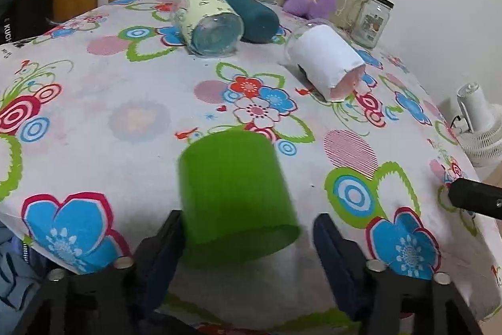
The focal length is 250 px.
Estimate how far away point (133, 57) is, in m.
0.229
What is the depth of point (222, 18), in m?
0.225
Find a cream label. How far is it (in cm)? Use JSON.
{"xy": [202, 6], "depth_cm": 22.3}
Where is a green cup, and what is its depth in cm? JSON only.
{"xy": [235, 196], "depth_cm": 9.4}
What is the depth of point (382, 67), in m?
0.444
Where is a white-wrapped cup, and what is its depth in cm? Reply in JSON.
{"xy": [328, 63], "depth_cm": 22.6}
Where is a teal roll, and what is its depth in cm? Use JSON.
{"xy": [252, 15], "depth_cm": 28.5}
